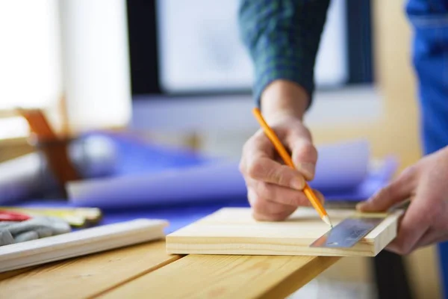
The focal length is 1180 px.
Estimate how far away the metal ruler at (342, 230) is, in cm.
110.4
